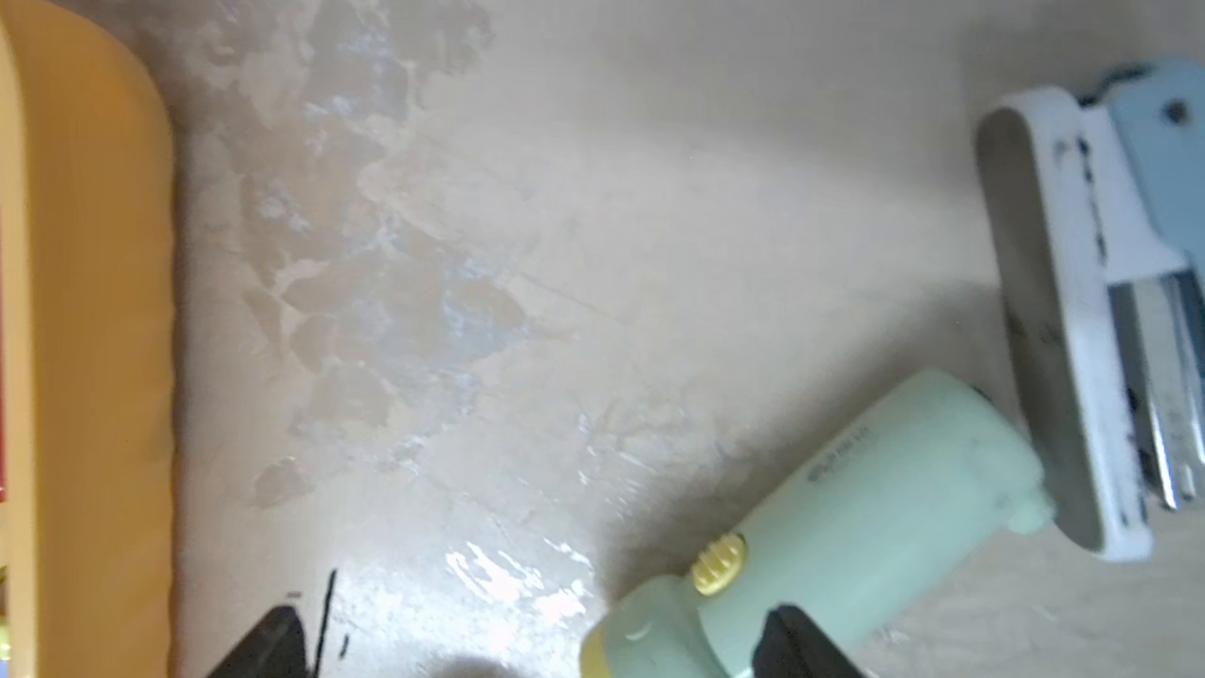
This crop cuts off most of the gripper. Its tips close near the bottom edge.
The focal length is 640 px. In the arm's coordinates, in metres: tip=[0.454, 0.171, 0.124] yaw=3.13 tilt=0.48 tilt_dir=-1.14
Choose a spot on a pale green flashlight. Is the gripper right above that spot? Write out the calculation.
Pale green flashlight: at (846, 514)
Where the gripper would land: (611, 453)
Offset right in the picture ~ 0.060 m
Offset up in the picture ~ -0.001 m
Picture right, in the arm's axes = (cos(yaw), sin(yaw)) = (cos(3.13), sin(3.13)) = (-1.000, 0.012)
Picture up, in the arm's axes = (-sin(yaw), cos(yaw)) = (-0.012, -1.000)
Move = offset right * picture right + offset up * picture up = 0.060 * (-1.000, 0.012) + (-0.001) * (-0.012, -1.000) = (-0.060, 0.002) m
New position = tip + move = (0.454, 0.171) + (-0.060, 0.002) = (0.394, 0.173) m
Distance to move = sqrt((-0.060)**2 + 0.002**2) = 0.060 m
Lined up (within 0.02 m)? 0.060 >= 0.02, so no
